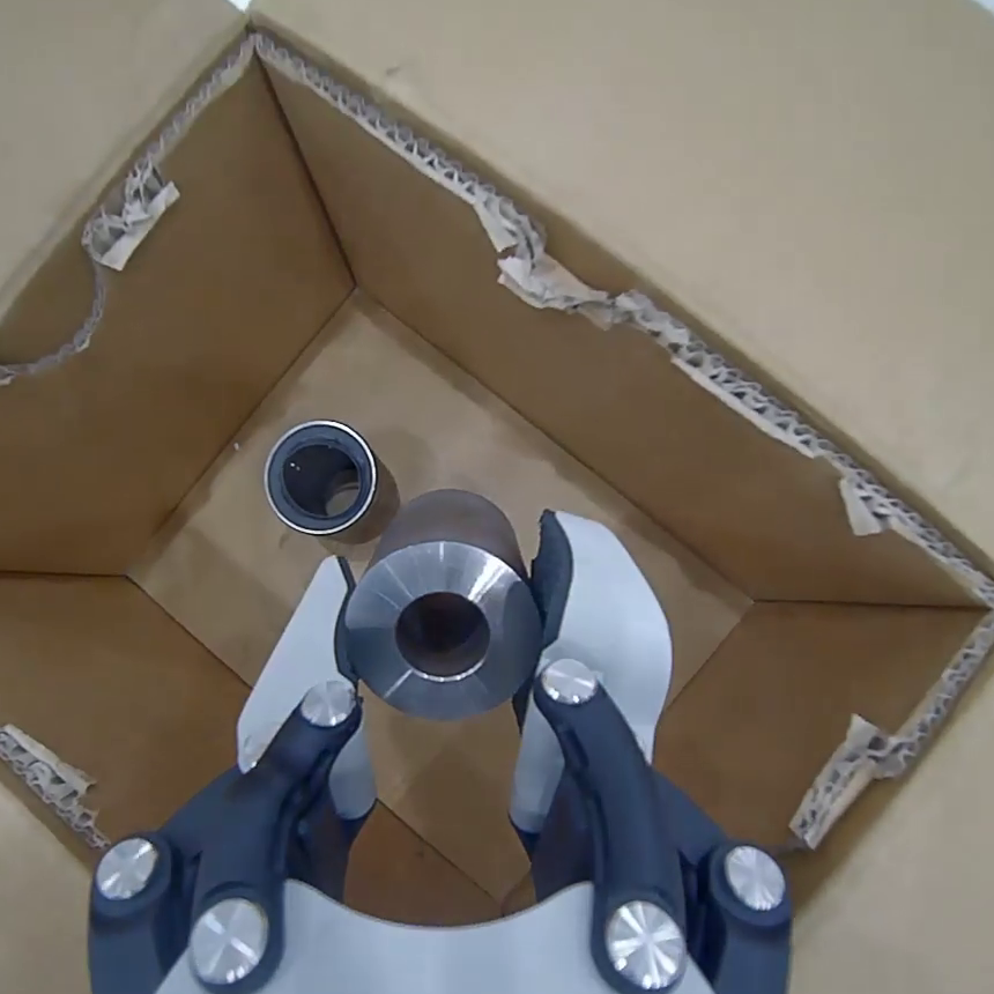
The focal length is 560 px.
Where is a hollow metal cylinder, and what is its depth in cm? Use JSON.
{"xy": [442, 621], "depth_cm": 10.8}
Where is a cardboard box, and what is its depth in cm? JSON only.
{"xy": [843, 311], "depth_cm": 14.1}
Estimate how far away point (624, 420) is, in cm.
22.0
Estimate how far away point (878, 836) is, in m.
0.143
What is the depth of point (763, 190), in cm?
14.2
